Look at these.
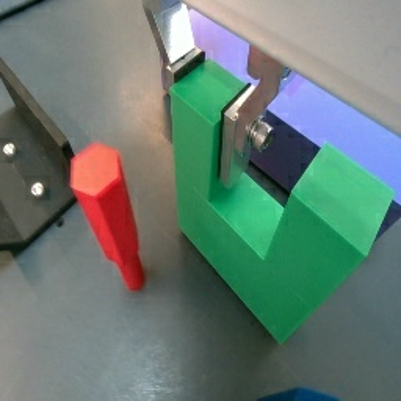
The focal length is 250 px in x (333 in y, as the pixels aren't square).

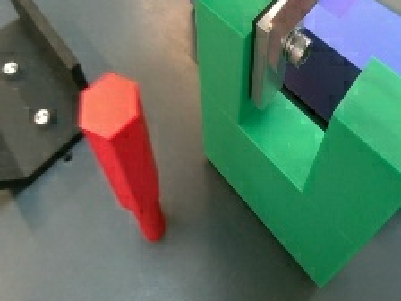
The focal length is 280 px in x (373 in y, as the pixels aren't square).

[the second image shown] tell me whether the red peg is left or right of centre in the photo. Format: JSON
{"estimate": "left"}
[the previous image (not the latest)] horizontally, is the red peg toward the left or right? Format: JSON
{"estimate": "left"}
